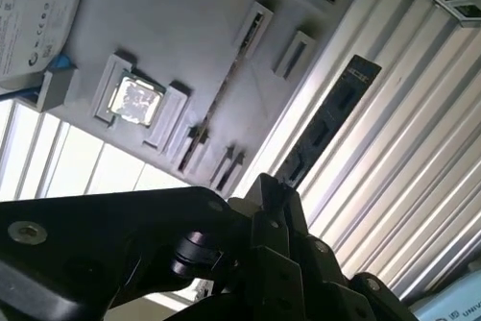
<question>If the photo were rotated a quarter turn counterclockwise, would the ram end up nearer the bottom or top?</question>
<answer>top</answer>
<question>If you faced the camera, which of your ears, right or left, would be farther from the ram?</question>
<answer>right</answer>
